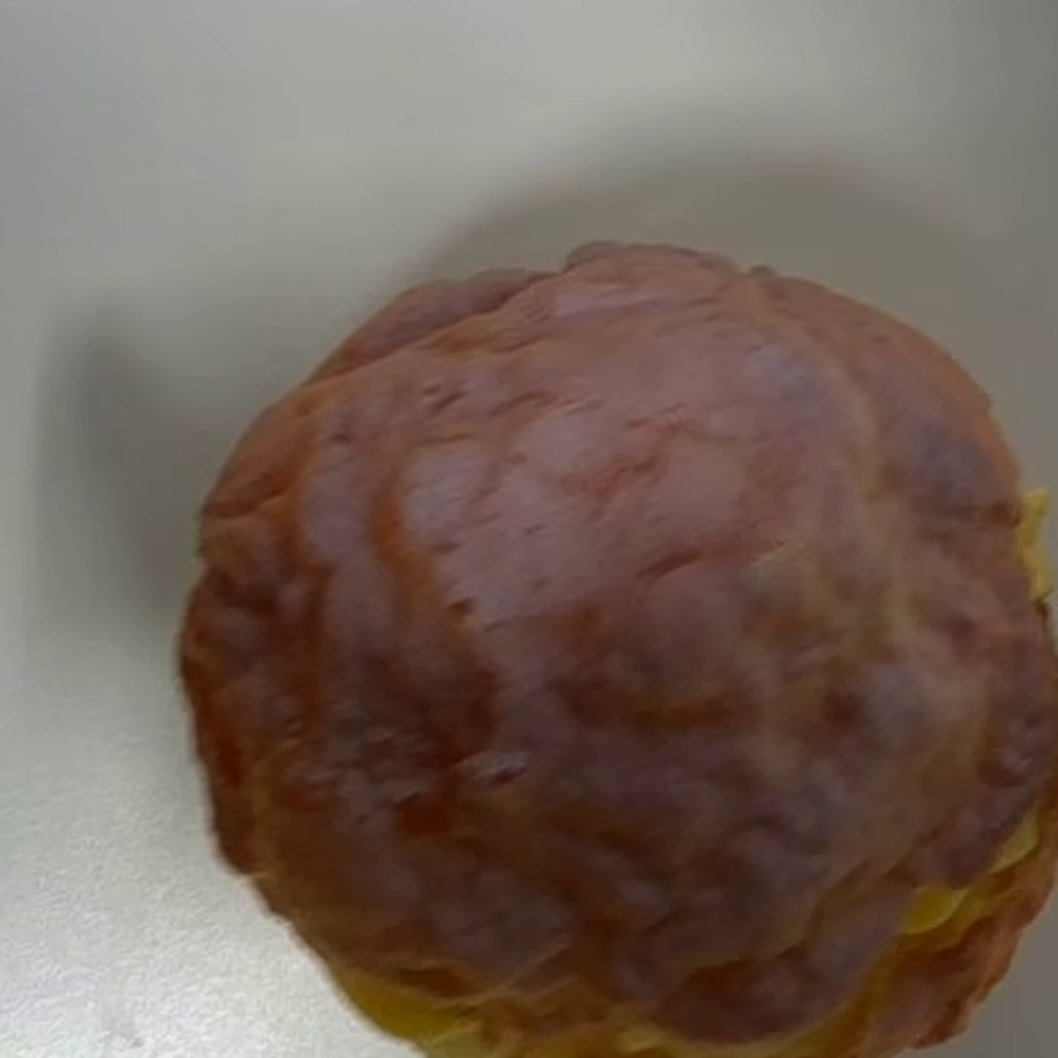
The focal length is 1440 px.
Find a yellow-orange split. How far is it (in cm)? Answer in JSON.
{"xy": [631, 676], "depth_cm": 9.4}
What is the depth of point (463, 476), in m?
0.098
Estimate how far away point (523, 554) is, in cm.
9.6
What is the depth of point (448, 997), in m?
0.105
